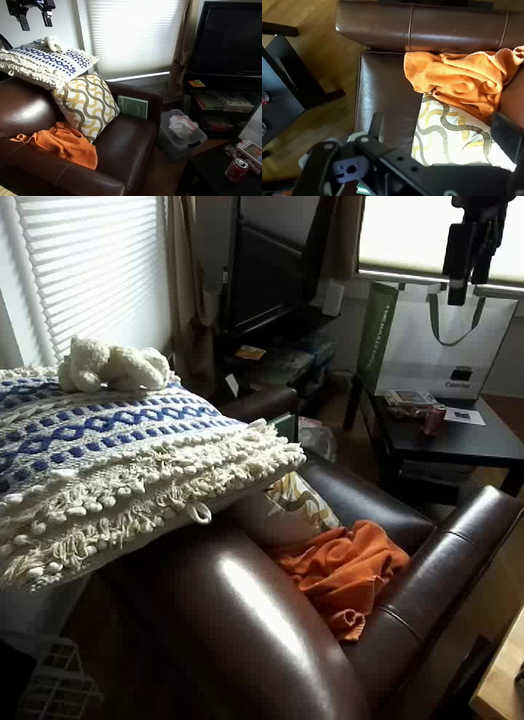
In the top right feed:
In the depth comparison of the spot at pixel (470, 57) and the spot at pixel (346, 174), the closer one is the spot at pixel (346, 174).
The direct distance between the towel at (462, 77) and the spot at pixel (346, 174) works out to 591 mm.
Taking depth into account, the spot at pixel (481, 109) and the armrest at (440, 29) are 299 mm apart.
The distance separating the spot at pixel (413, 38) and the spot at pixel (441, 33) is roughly 87 mm.
